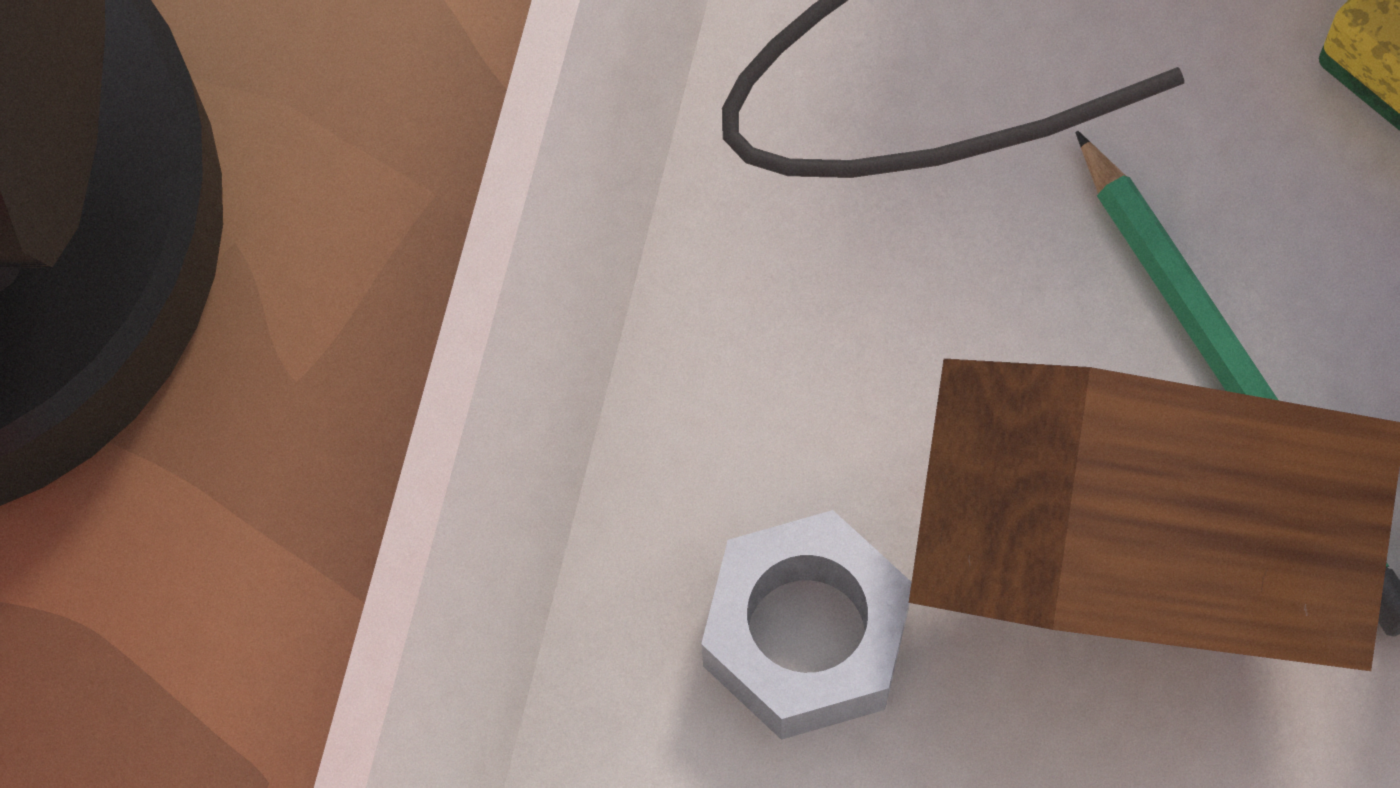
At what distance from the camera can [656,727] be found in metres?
0.67

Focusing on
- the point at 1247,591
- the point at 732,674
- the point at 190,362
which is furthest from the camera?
the point at 190,362

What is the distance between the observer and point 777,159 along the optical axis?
59.4 cm

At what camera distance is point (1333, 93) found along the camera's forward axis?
2.319 ft

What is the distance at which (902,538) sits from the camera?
2.224ft

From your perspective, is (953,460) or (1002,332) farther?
(1002,332)

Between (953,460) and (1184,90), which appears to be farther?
(1184,90)

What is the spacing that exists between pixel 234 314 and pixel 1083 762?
204 mm

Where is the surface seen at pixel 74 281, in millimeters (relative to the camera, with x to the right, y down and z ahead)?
(-128, -23, 665)

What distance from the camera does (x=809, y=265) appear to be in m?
0.70

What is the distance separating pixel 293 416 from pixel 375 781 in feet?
0.66

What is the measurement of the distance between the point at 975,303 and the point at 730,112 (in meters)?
0.12

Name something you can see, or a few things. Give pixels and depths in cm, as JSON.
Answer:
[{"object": "block", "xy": [1156, 512], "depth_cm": 60.0}]

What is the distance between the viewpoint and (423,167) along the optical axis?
0.71 metres

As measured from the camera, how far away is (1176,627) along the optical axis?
0.60 m

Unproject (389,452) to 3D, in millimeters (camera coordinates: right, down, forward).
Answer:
(-66, 12, 689)

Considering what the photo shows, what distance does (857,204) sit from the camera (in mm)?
701

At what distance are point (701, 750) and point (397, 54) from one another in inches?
6.72
